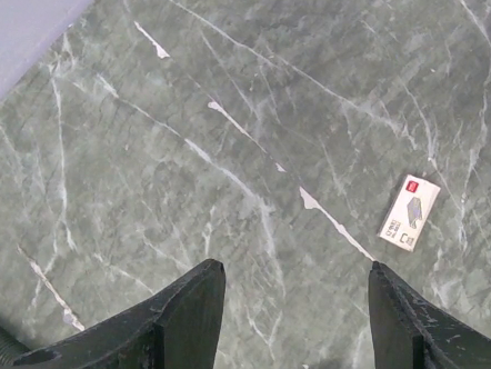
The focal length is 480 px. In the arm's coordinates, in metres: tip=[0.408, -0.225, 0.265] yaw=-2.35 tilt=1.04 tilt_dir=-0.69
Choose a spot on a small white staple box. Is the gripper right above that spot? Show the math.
Small white staple box: pixel (408, 215)
Where the gripper would land: (353, 278)
Error right in the picture ≈ 0.043 m
Error up in the picture ≈ 0.049 m
Picture right, in the arm's axes = (cos(yaw), sin(yaw)) = (cos(-2.35), sin(-2.35)) = (-0.703, -0.711)
Picture up, in the arm's axes = (-sin(yaw), cos(yaw)) = (0.711, -0.703)
Move = error right * picture right + error up * picture up = 0.043 * (-0.703, -0.711) + 0.049 * (0.711, -0.703) = (0.005, -0.065) m
Target = tip + move = (0.408, -0.225) + (0.005, -0.065) = (0.413, -0.290) m
Distance to move = sqrt(0.005^2 + (-0.065)^2) = 0.065 m
Lined up (within 0.02 m)? 0.065 >= 0.02, so no
